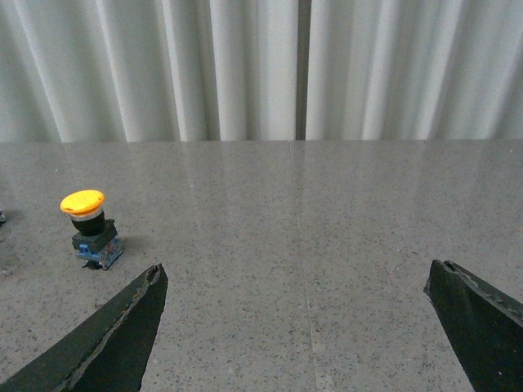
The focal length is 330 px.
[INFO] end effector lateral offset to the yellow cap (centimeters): left 18
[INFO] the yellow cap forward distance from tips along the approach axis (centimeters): 19
